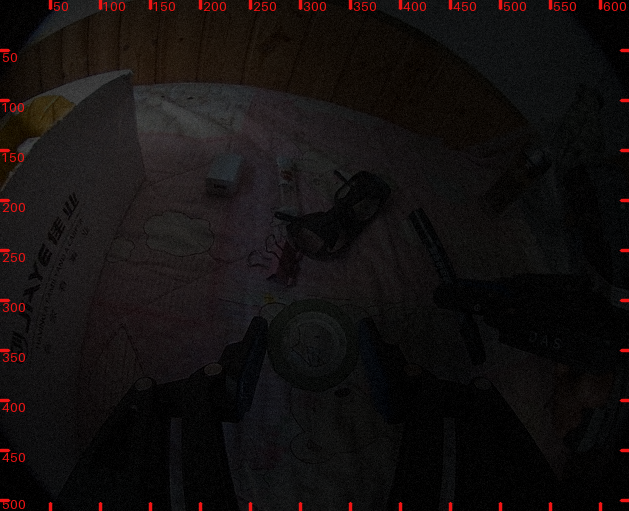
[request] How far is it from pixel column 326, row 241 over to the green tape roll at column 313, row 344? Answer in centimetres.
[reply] Best guess: 8.1 cm.
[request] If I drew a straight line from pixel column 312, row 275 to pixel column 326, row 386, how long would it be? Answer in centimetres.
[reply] I get 10.5 cm.
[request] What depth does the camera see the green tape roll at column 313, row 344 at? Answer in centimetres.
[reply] The camera is 17.0 cm from the green tape roll at column 313, row 344.
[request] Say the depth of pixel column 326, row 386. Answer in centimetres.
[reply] 10.8 cm.
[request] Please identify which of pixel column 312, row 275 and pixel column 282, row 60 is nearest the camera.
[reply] Looks like pixel column 312, row 275.
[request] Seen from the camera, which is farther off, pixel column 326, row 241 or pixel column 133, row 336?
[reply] Probably pixel column 326, row 241.
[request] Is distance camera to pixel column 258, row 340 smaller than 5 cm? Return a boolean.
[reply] False
